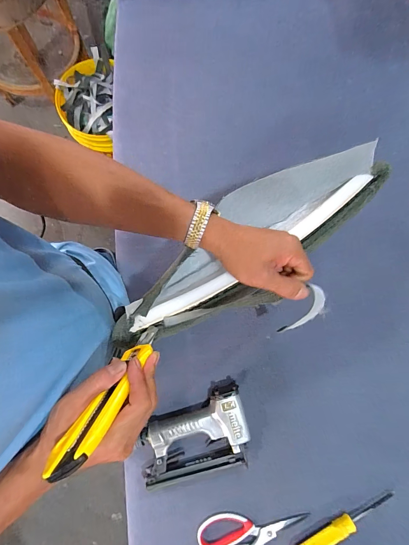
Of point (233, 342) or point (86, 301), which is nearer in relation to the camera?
point (86, 301)

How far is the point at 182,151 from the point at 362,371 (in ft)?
1.877

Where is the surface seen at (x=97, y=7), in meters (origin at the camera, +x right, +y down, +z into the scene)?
(-0.593, -1.474, 1.591)

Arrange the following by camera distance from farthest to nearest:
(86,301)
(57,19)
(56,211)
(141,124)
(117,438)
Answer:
(57,19)
(141,124)
(86,301)
(56,211)
(117,438)

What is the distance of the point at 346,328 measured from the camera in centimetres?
54.2

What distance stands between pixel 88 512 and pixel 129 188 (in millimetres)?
1424

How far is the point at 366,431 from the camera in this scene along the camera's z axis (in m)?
0.525

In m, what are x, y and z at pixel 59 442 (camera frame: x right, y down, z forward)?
(-0.126, 0.148, 0.248)

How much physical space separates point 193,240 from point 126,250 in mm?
318

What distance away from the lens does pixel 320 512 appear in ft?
1.636

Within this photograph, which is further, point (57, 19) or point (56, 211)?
point (57, 19)

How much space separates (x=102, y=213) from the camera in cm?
29.1

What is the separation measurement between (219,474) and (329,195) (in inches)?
19.60

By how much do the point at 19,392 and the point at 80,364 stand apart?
83 millimetres

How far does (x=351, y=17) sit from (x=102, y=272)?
0.764 meters

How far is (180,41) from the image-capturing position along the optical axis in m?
0.659

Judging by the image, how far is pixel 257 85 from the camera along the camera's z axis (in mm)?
625

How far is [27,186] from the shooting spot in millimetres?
261

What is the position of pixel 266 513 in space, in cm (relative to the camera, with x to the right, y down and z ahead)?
(10.8, 41.8, 49.6)

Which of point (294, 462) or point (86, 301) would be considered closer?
point (86, 301)

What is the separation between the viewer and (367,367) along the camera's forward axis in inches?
21.17

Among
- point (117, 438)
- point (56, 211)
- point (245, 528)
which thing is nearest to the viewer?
point (117, 438)

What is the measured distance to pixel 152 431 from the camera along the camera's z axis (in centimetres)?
49.9
